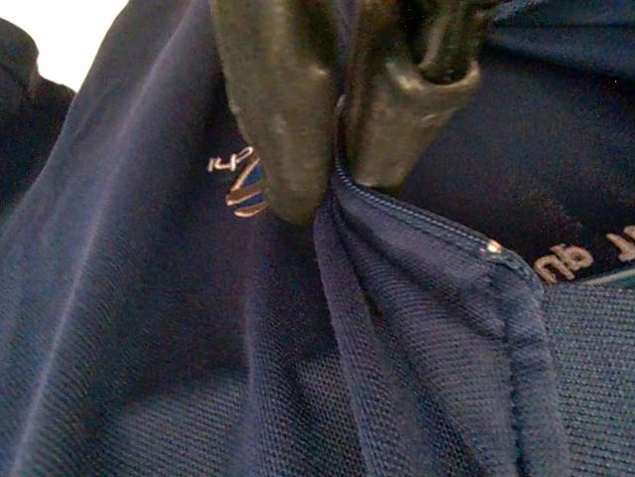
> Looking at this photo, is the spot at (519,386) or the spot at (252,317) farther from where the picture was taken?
the spot at (252,317)
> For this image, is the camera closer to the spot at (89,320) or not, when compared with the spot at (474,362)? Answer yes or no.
no
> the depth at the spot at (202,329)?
88 mm
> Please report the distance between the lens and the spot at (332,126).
62 mm
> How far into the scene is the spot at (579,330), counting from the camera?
64 mm
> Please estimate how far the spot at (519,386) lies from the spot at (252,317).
50 mm
